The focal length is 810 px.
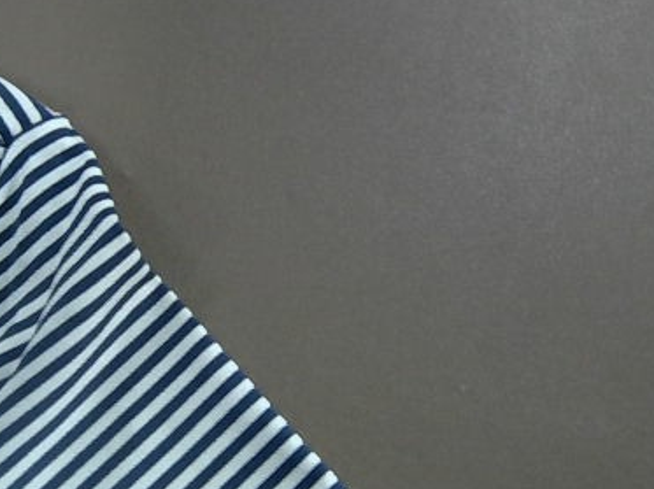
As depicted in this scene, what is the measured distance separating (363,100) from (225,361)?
0.08 metres

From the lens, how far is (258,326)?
0.21m

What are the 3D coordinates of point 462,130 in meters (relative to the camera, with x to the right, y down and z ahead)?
(0.036, -0.031, 0.224)

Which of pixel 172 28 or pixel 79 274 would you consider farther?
pixel 172 28

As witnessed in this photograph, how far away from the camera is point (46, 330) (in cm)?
21.0

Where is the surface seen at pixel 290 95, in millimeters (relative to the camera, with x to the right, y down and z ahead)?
(-10, -42, 227)

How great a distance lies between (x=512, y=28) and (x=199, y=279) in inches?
4.37

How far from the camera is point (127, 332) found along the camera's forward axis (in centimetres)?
21.1

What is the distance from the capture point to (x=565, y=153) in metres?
0.22

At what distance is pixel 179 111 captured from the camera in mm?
227

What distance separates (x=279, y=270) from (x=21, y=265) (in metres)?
0.07

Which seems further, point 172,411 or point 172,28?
point 172,28

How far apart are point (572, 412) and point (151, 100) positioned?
0.459 ft

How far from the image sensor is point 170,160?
8.83 inches

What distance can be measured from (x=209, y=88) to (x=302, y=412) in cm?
9.4

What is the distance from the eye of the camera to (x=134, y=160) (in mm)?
225

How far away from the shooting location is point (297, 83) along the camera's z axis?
22.8cm

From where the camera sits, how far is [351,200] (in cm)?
22.1

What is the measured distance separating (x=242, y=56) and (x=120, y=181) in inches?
1.96

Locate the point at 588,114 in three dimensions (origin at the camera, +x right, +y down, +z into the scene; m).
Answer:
(0.070, -0.035, 0.224)
